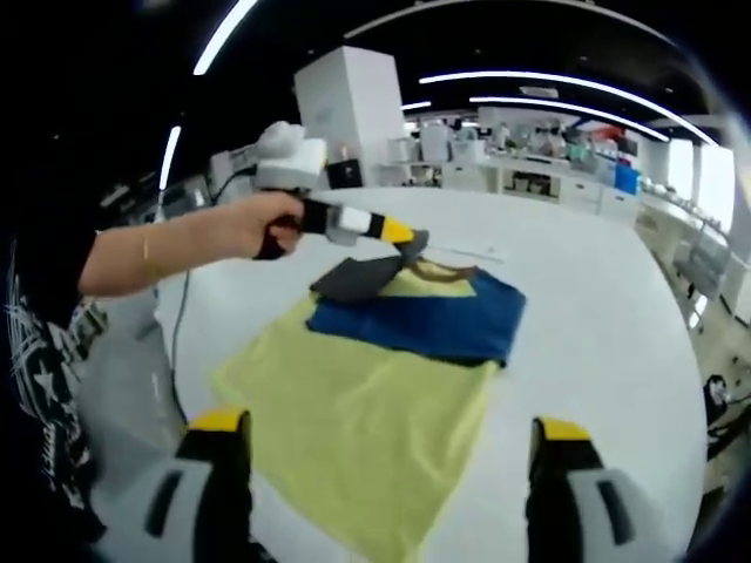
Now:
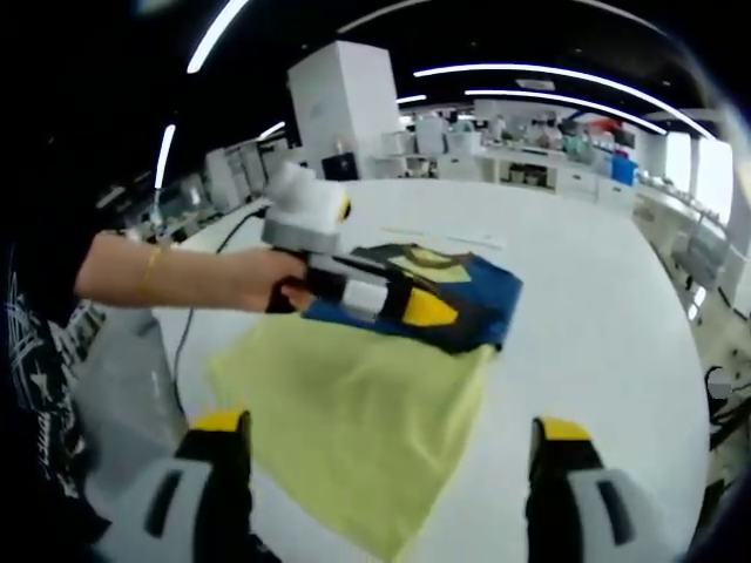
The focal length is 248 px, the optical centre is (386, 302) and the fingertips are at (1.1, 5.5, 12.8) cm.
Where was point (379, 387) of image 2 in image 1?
[384, 399]
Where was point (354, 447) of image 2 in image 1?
[358, 458]
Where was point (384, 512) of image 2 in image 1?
[387, 522]
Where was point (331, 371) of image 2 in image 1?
[336, 382]
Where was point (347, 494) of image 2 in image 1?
[350, 503]
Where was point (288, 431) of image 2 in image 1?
[291, 440]
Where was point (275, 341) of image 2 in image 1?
[279, 352]
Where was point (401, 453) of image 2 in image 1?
[405, 463]
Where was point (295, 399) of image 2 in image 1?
[298, 409]
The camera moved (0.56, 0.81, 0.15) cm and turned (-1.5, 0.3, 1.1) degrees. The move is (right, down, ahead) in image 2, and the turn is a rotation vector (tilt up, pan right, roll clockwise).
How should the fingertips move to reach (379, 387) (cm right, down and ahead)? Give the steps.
Same point in image 1: (384, 399)
Lens distortion: small
Corrected for the turn = (384, 399) rotated by (1.5, -0.3, -1.1) degrees = (385, 392)
Shift in x = 385 - 379 = 6 px, too small to triangulate
Depth by eye ≈ 25.1 cm
Right of the camera ≈ -0.7 cm
Down from the camera ≈ 9.0 cm
Offset = (right, down, depth) - fingertips = (-0.7, 9.0, 25.1) - (1.1, 5.5, 12.8) = (-1.8, 3.5, 12.3) cm
Between the fingers? no
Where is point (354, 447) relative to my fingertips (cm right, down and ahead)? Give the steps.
Same point in image 1: (358, 458)
Lens distortion: too large to triangulate
Depth by eye ≈ 20.0 cm
Right of the camera ≈ -2.9 cm
Down from the camera ≈ 13.5 cm
Offset = (right, down, depth) - fingertips = (-2.9, 13.5, 20.0) - (1.1, 5.5, 12.8) = (-4.0, 8.0, 7.2) cm
Between the fingers? no
